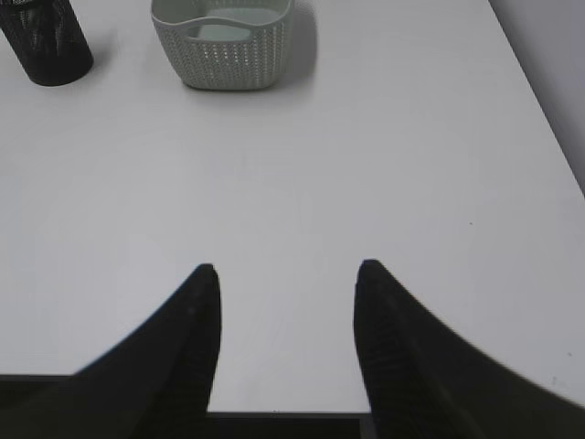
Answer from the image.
To bring the jaws onto the basket at (222, 45) vertically in the wrist view, the gripper should travel 30 millimeters up.
In the left-right direction, the basket at (222, 45) is displaced from the claw by 61 millimeters to the left.
The along-axis distance from the fingertips to the basket at (222, 45) works out to 384 millimeters.
